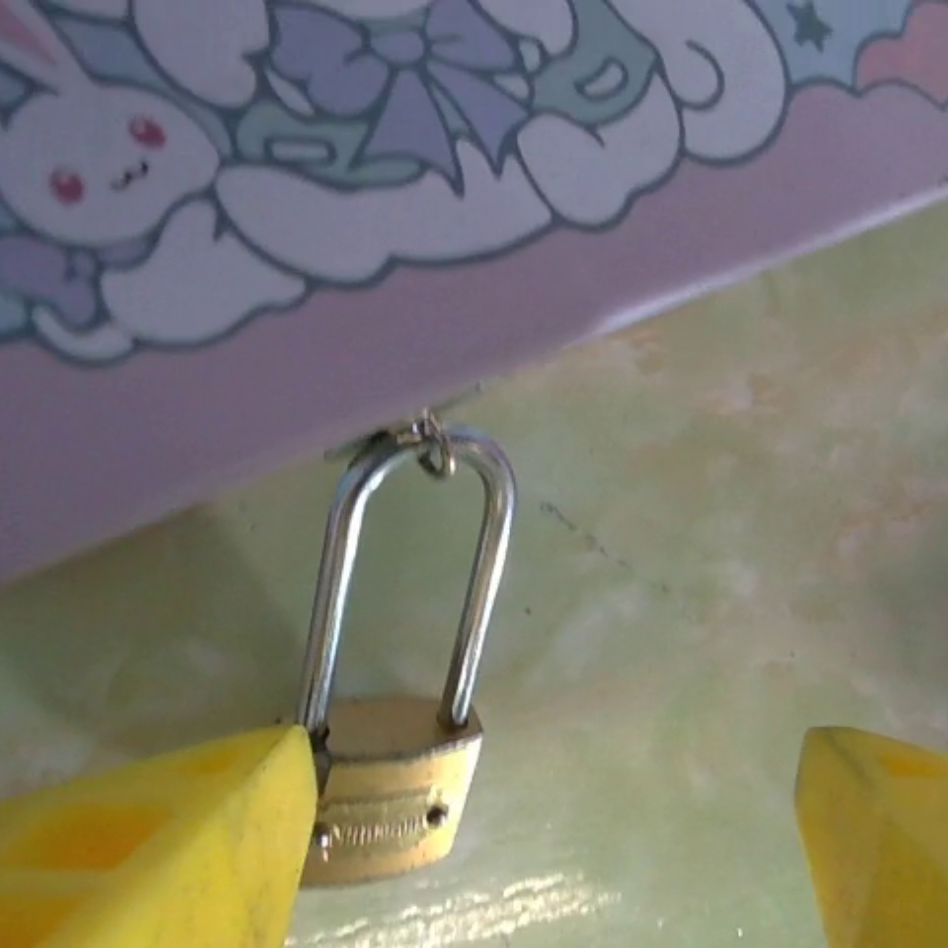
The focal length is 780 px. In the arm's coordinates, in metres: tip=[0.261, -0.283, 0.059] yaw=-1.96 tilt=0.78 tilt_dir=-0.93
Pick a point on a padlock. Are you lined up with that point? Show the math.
Padlock: pixel (388, 785)
Where the gripper would land if it went straight down: (474, 687)
Error right in the image ≈ -0.013 m
Error up in the image ≈ -0.013 m
Image right, in the arm's axes = (cos(yaw), sin(yaw)) = (cos(-1.96), sin(-1.96)) = (-0.379, -0.925)
Image up, in the arm's axes = (-sin(yaw), cos(yaw)) = (0.925, -0.379)
Move = error right · image right + error up · image up = -0.013 · (-0.379, -0.925) + (-0.013) · (0.925, -0.379) = (-0.007, 0.017) m
Target = tip + move = (0.261, -0.283) + (-0.007, 0.017) = (0.254, -0.266) m
Distance to move = √((-0.007)² + 0.017²) = 0.018 m
Lined up (within 0.02 m)? 0.018 < 0.02, so yes
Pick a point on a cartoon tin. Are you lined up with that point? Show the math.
Cartoon tin: pixel (309, 297)
Where the gripper would land if it went straight down: (474, 687)
Error right in the image ≈ -0.036 m
Error up in the image ≈ 0.037 m
Image right, in the arm's axes = (cos(yaw), sin(yaw)) = (cos(-1.96), sin(-1.96)) = (-0.379, -0.925)
Image up, in the arm's axes = (-sin(yaw), cos(yaw)) = (0.925, -0.379)
Move = error right · image right + error up · image up = -0.036 · (-0.379, -0.925) + 0.037 · (0.925, -0.379) = (0.048, 0.019) m
Target = tip + move = (0.261, -0.283) + (0.048, 0.019) = (0.309, -0.264) m
Distance to move = √(0.048² + 0.019²) = 0.052 m
Lined up (within 0.02 m)? 0.052 ≥ 0.02, so no
